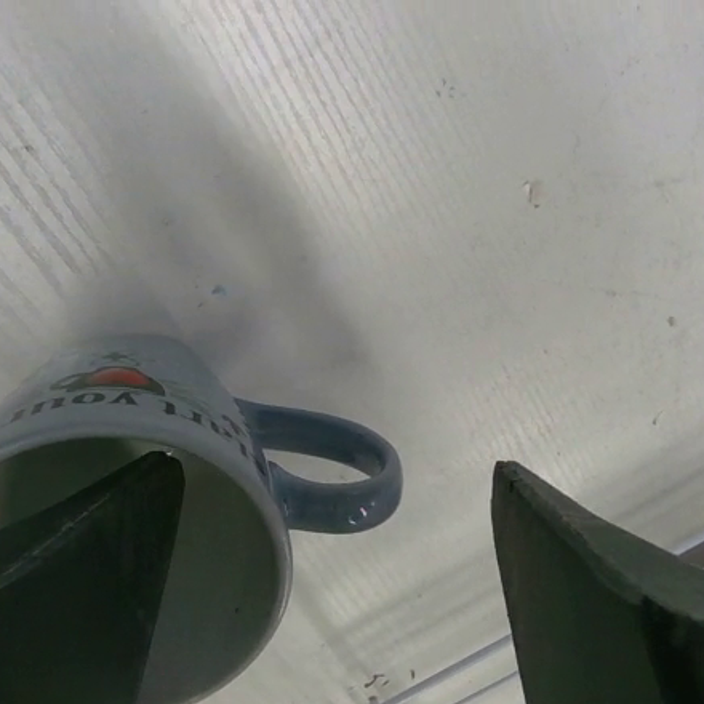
> sideways offset the grey-blue mug vs gripper
I need it in centimeters.
3.8cm to the left
> Work out how far the grey-blue mug is from the camera's viewpoint. I need it in centimeters.
13.1cm
